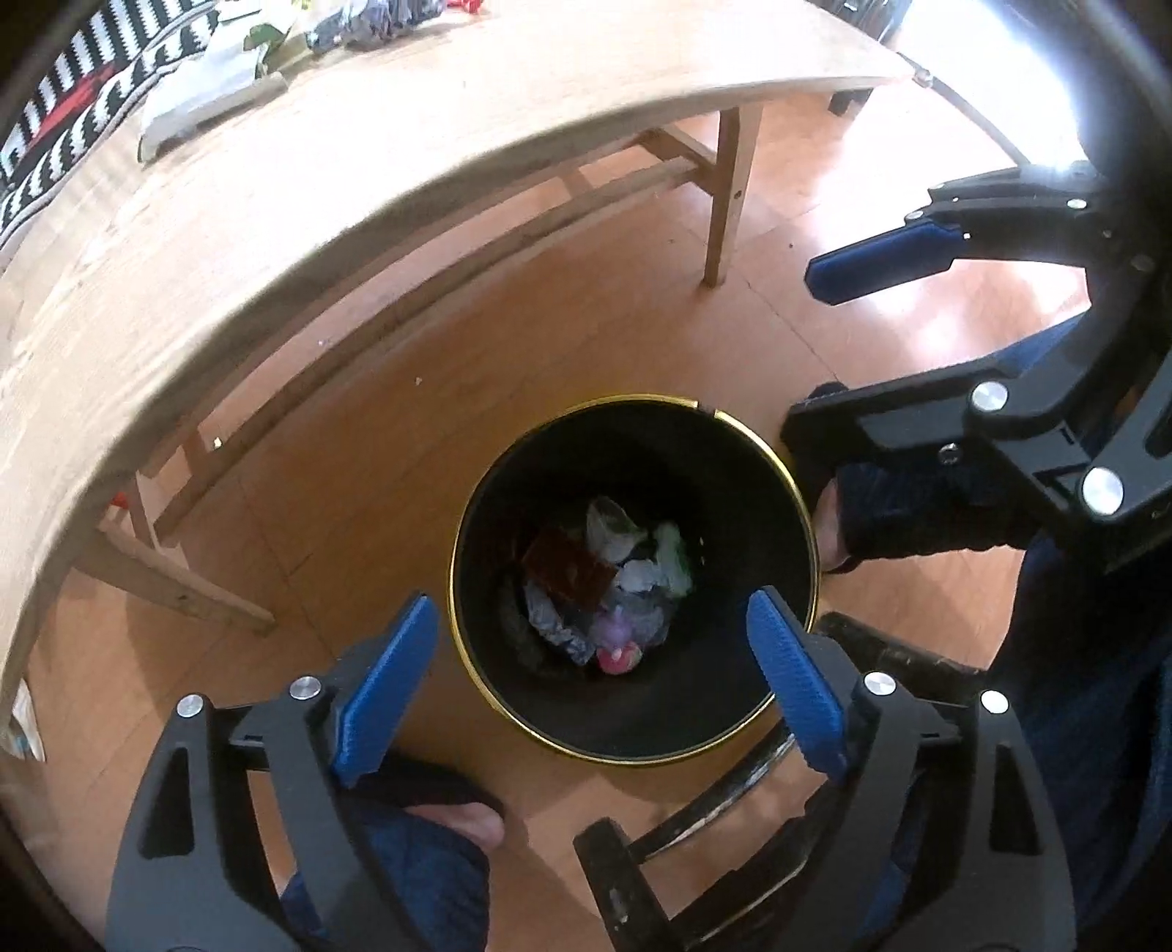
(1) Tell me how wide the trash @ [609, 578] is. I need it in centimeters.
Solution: 17.9cm
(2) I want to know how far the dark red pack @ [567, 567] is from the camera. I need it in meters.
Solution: 0.468m
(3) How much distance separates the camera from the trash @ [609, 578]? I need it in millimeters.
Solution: 464mm
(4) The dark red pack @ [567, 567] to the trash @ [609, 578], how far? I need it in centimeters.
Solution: 4.5cm
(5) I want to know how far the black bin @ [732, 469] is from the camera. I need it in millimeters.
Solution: 342mm
